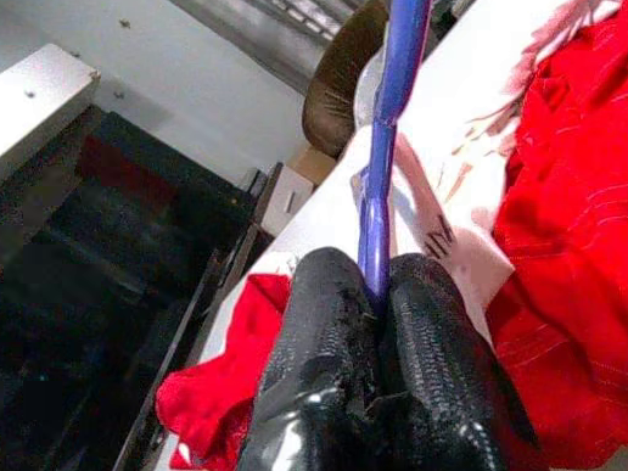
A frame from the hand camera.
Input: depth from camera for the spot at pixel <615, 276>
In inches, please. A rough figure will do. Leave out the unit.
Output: 9
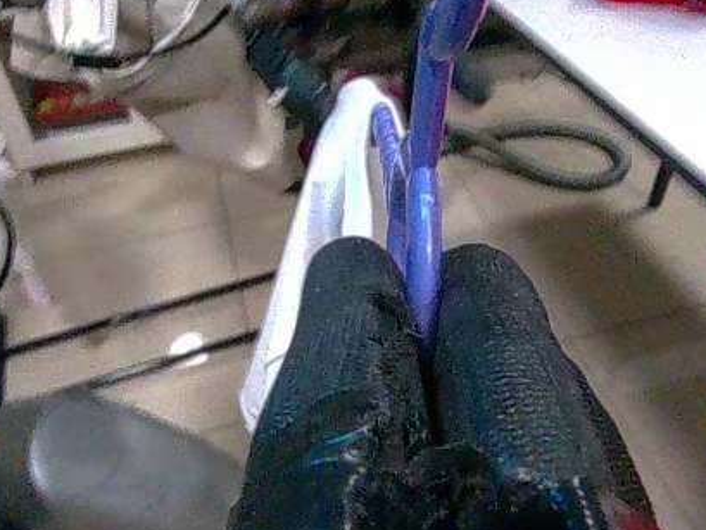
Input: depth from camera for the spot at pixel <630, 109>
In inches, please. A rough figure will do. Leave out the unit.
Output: 20
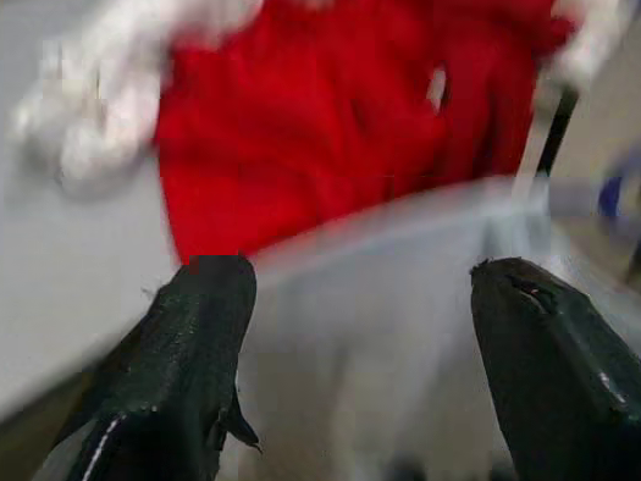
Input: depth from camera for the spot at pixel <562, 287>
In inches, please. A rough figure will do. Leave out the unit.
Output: 3
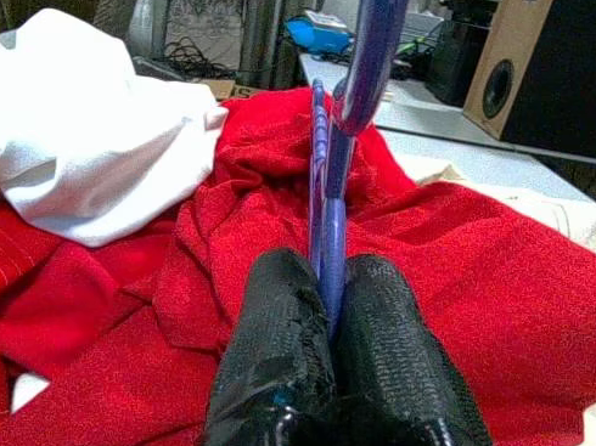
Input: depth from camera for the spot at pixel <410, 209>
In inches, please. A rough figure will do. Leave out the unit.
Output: 12
